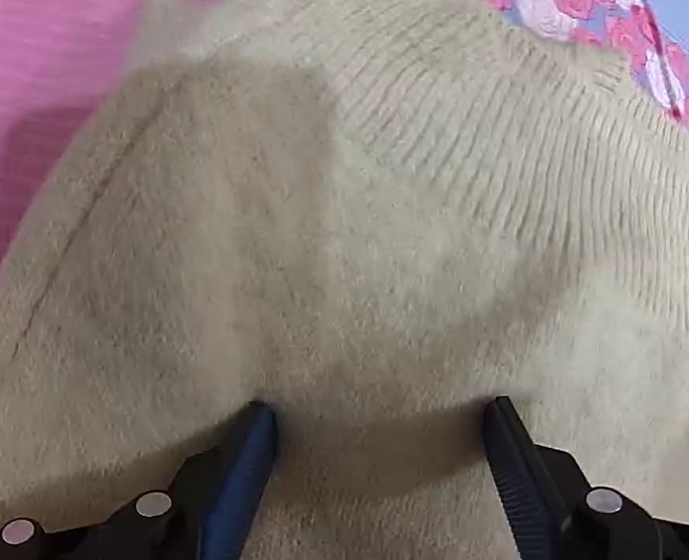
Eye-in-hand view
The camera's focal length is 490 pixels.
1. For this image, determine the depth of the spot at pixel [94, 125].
9.9 centimeters
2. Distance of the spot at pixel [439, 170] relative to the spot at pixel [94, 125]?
8.8 centimeters
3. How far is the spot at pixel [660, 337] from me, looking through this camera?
14.1 centimeters
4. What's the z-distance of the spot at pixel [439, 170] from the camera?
12.6 centimeters
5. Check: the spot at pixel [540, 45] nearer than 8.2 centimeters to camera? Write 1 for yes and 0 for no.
0
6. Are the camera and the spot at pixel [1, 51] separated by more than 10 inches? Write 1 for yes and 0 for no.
0
